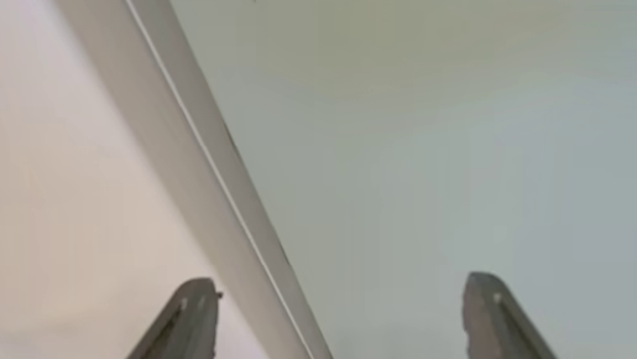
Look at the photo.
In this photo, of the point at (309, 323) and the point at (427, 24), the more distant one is the point at (309, 323).
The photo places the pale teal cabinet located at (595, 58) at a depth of 23.2 cm.
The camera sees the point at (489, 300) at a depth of 9.4 cm.
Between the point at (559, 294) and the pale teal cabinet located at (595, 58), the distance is 14.2 cm.
